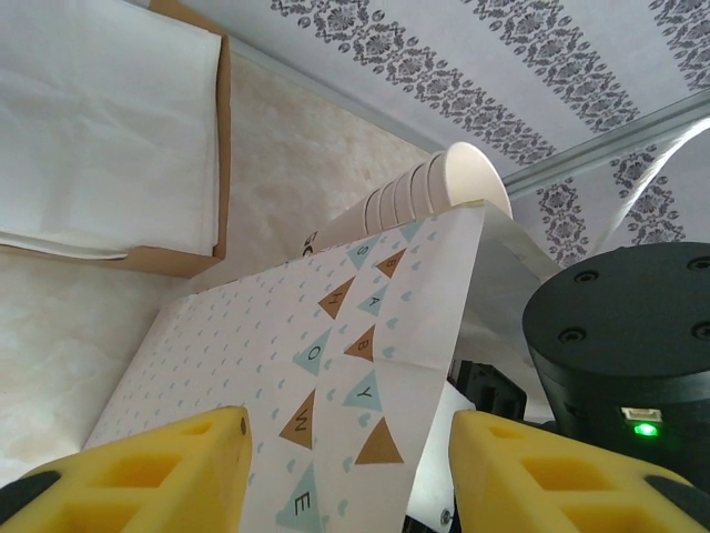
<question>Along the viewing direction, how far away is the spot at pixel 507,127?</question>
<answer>The spot at pixel 507,127 sits about 702 mm away.</answer>
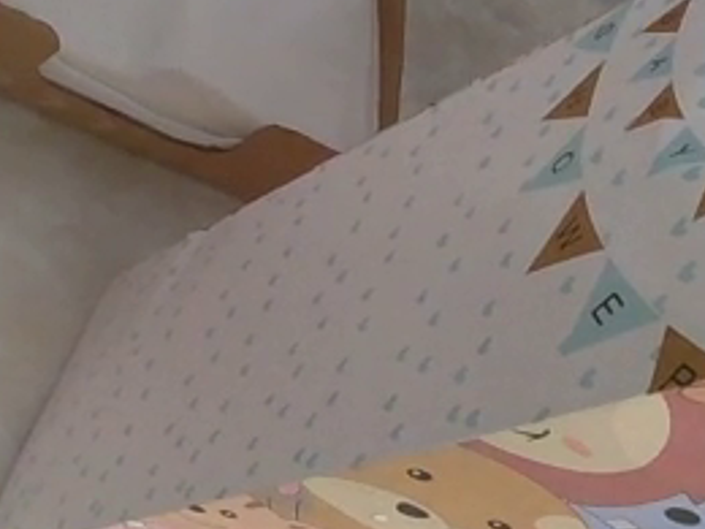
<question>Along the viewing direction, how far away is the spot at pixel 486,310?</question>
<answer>The spot at pixel 486,310 sits about 197 mm away.</answer>
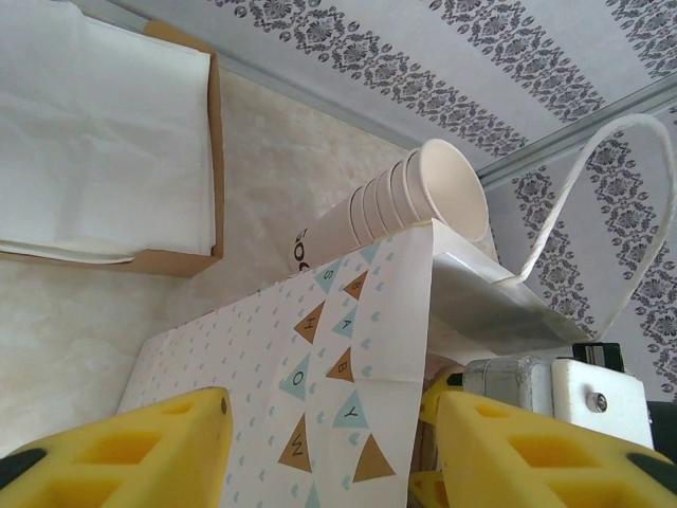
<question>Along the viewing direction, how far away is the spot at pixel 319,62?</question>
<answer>The spot at pixel 319,62 sits about 538 mm away.</answer>
